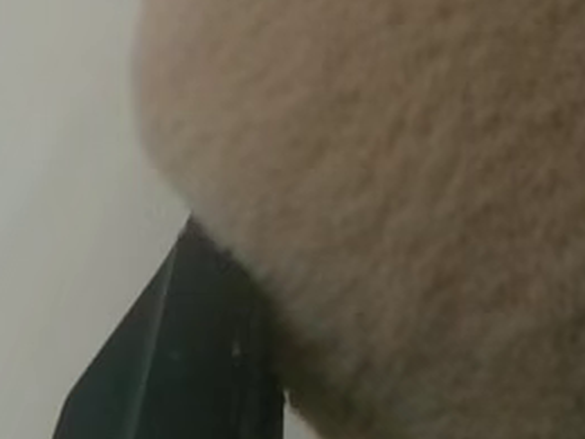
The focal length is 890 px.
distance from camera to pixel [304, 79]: 6.9 cm.
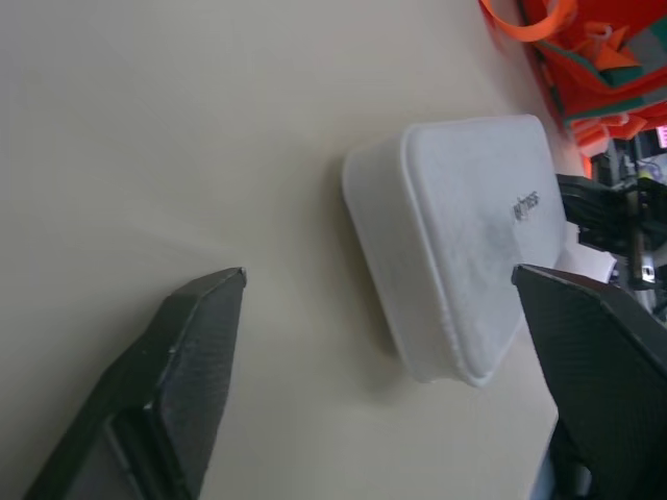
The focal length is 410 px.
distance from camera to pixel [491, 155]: 15.1 cm.
